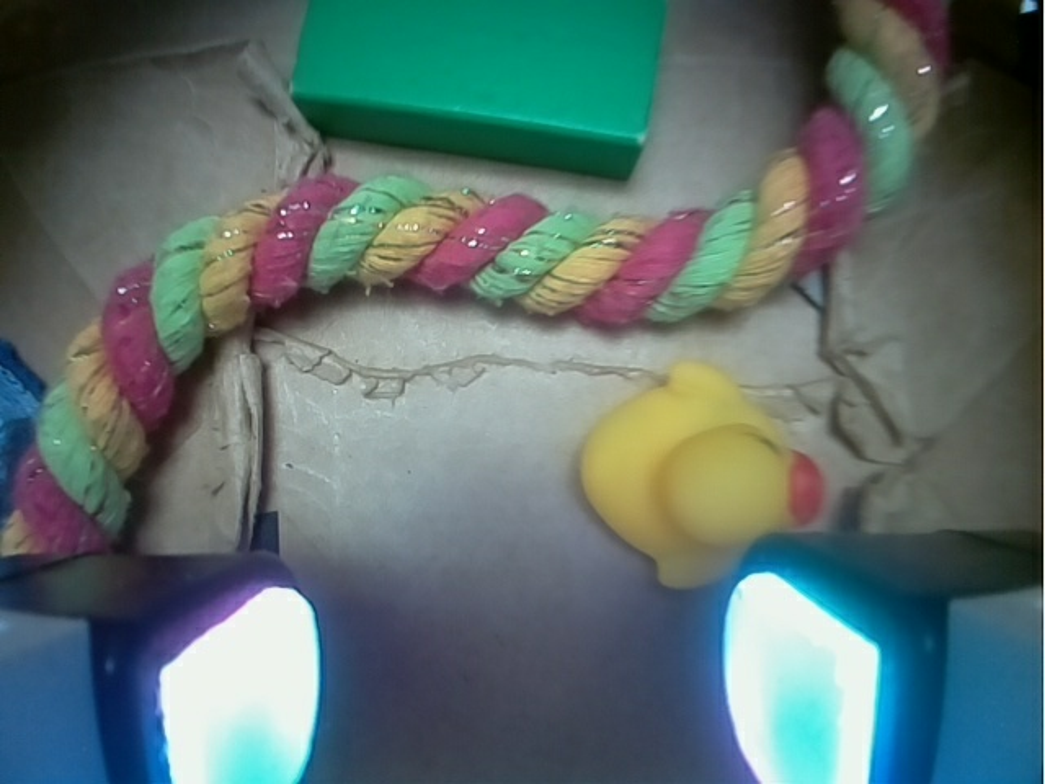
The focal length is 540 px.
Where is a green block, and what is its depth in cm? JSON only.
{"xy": [480, 66], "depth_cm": 8.9}
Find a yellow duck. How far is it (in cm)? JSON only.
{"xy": [699, 476], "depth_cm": 7.7}
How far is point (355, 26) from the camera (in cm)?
8.9
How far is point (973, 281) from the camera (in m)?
0.093
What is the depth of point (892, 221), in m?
0.095
